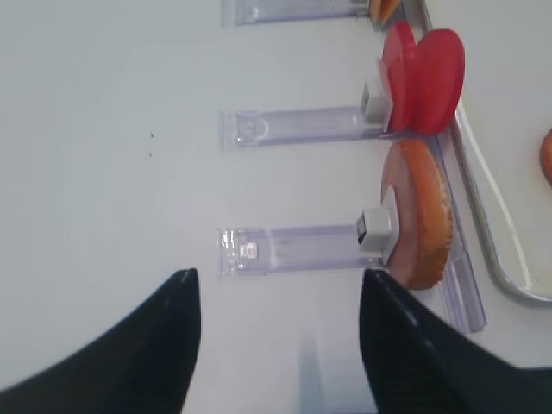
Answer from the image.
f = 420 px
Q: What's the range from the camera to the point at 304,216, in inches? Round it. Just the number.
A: 13
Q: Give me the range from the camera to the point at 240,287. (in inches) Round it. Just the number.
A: 12
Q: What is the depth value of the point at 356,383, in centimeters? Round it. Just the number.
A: 28
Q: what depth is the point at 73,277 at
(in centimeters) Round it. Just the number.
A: 32
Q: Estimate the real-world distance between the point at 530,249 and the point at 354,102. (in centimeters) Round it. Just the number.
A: 18
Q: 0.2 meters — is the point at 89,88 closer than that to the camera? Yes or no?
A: No
